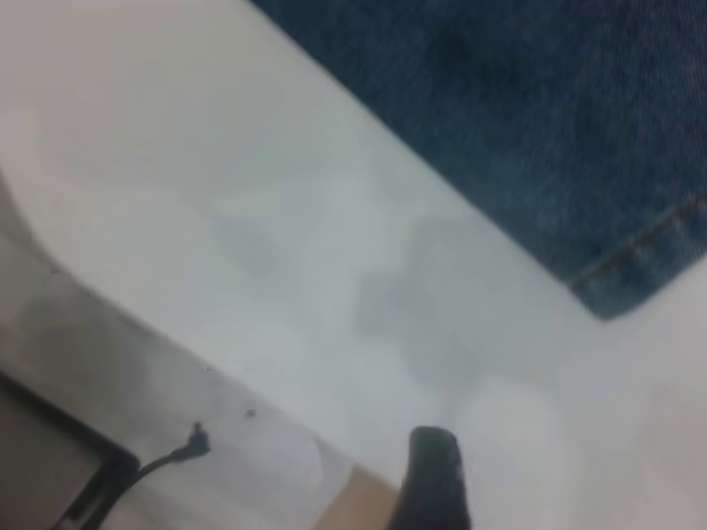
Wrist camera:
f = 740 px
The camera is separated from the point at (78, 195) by 9.1 inches.
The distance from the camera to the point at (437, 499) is 3.9 inches.
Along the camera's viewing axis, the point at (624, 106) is 8.1 inches out.
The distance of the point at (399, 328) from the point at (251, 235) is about 2.2 inches.
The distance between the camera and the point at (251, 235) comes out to 9.0 inches.
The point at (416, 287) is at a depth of 9.0 inches.
